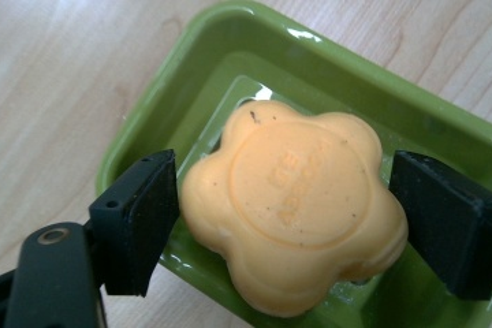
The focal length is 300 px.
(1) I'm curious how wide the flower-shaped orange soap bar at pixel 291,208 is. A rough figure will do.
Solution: 5 cm
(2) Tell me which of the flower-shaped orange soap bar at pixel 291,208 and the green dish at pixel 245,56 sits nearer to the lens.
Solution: The flower-shaped orange soap bar
